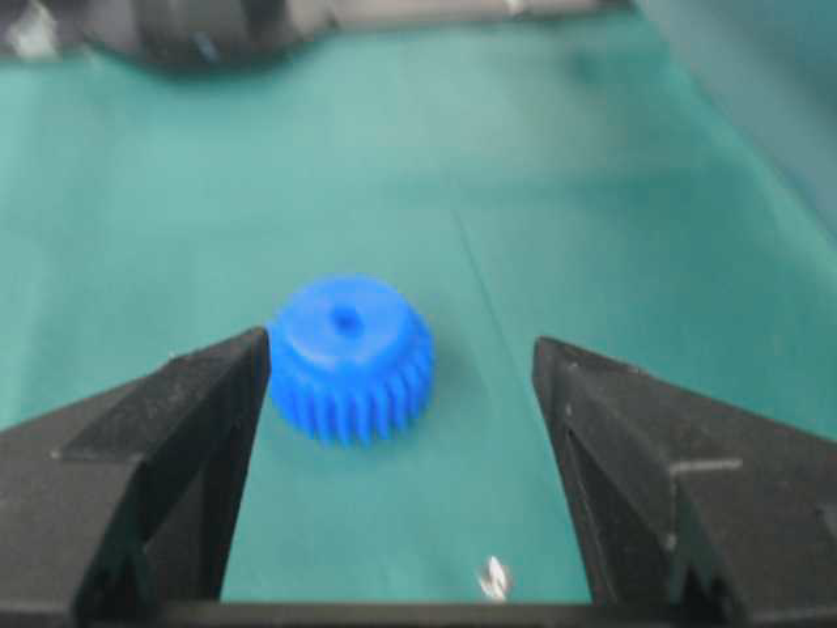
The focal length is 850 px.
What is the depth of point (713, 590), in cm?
8.4
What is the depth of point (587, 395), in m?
0.13
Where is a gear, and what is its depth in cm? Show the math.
Pixel: (352, 355)
Opposite edges: (349, 278), (353, 442)
Size in the image = sqrt((353 - 349)^2 + (442 - 278)^2) = 164 px
True size: about 8.0 cm
Depth = focal length * true size / size in the image = 850 * 8.0 / 164 = 41.5 cm
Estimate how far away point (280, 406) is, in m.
0.40
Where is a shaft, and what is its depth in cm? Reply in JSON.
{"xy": [492, 578], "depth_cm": 34.2}
